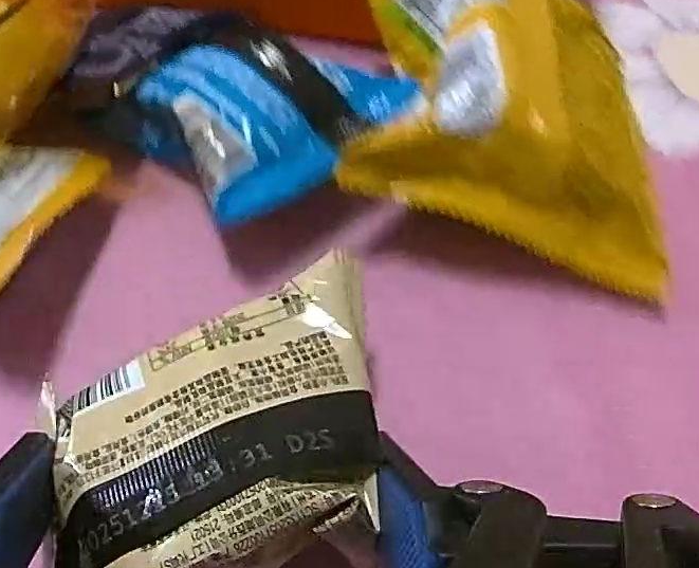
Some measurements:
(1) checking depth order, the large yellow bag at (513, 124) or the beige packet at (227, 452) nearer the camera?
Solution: The beige packet, it seems.
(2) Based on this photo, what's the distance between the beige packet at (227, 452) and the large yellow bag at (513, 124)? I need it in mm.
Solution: Close to 117 millimetres.
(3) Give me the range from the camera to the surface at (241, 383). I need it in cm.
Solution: 12 centimetres or so.
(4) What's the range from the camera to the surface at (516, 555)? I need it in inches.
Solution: 3 inches, roughly.
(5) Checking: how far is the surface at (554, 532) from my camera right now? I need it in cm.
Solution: Estimated at 9 centimetres.
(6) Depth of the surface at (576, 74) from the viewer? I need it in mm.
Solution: About 216 millimetres from the camera.
